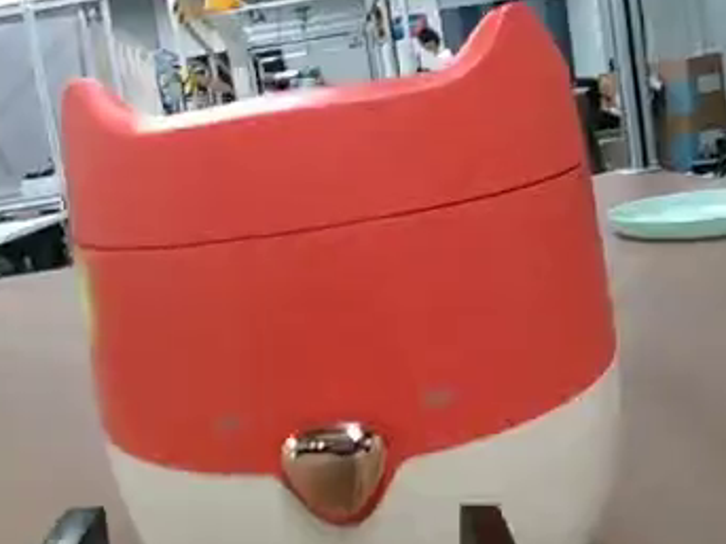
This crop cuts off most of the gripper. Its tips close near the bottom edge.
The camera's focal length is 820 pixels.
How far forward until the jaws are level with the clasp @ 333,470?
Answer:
Around 4.6 cm
